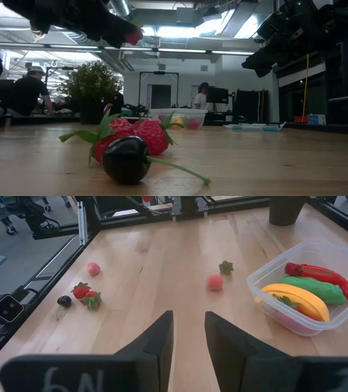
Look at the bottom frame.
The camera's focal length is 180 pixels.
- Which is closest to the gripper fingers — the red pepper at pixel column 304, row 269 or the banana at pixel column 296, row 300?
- the banana
